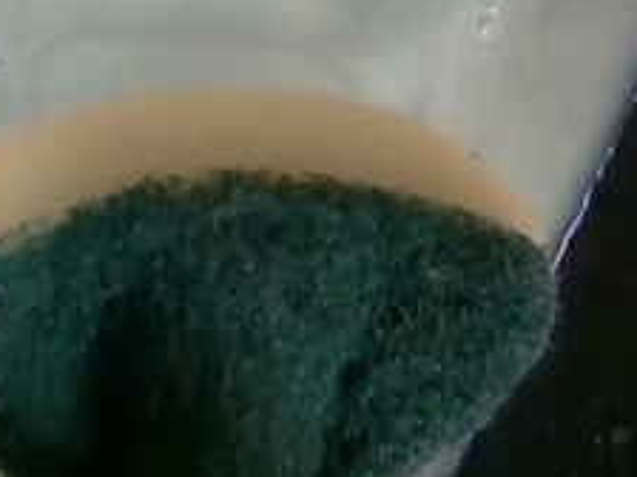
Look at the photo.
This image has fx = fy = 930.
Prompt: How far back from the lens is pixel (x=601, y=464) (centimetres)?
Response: 15.6 cm

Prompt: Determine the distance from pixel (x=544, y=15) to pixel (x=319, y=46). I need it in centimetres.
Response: 4.4 cm

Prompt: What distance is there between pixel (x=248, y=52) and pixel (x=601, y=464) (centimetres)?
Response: 8.7 cm

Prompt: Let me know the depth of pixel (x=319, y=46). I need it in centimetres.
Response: 14.5 cm

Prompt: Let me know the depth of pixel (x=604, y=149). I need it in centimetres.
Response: 17.5 cm

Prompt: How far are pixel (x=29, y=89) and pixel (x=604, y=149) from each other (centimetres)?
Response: 10.5 cm

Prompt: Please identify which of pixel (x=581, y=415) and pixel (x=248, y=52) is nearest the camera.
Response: pixel (x=248, y=52)

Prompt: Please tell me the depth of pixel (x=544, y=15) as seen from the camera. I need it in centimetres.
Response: 16.3 cm

